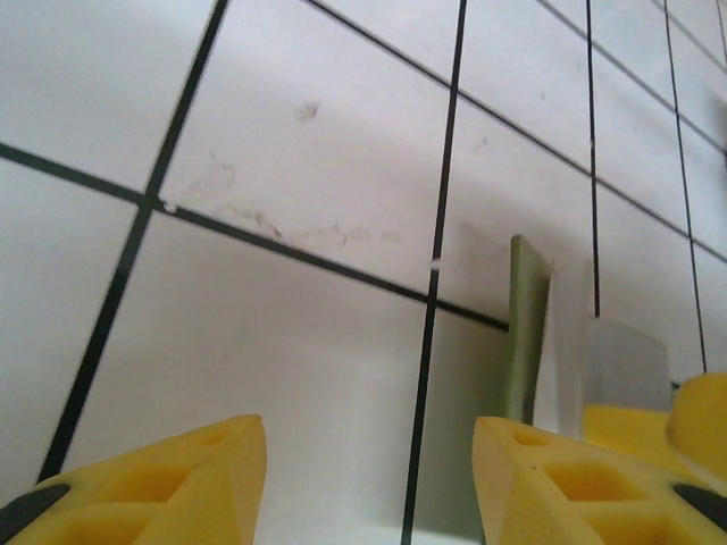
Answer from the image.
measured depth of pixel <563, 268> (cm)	21.1
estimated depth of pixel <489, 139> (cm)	20.5
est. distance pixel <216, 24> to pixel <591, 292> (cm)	19.7
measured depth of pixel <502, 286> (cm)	18.7
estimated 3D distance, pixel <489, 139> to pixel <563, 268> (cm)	7.0
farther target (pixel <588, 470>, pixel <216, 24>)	pixel <216, 24>
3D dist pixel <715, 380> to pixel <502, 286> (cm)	11.3
